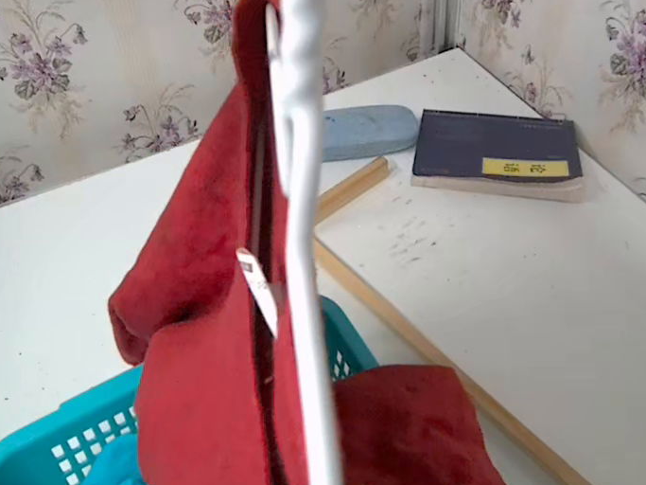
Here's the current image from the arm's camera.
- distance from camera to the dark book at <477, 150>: 75 centimetres
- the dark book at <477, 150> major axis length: 18 centimetres
